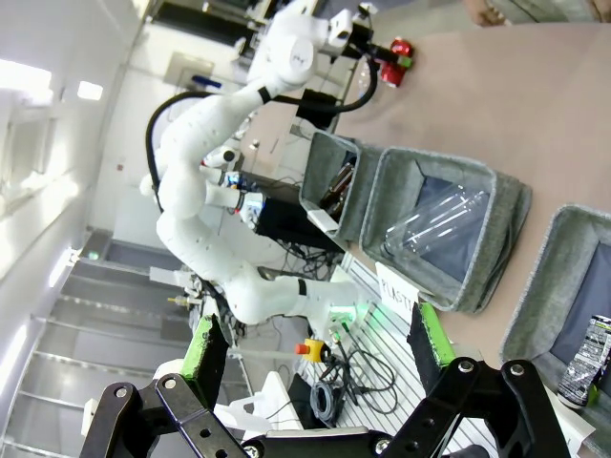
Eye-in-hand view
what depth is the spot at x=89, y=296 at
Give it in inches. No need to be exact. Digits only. 132
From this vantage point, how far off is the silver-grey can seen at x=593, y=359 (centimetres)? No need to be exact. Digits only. 28
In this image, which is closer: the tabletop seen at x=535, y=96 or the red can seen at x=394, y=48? tabletop
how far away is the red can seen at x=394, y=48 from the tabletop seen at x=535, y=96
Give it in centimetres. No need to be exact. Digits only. 43
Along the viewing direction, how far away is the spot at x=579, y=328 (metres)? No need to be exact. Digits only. 0.34
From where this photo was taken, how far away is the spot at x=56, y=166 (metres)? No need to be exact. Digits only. 2.88
